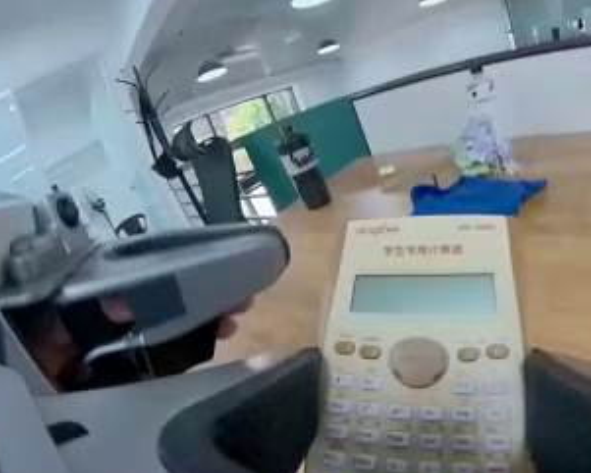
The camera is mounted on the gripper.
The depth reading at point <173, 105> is 18.1ft.
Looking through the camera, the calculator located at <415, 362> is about 0.3ft away.
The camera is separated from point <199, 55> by 17.3ft.
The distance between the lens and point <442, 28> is 13.9ft.
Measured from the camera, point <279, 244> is 0.5ft away.
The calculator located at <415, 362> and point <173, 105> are 21.0ft apart.
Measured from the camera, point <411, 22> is 15.1ft away.
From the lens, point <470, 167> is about 1.7ft away.
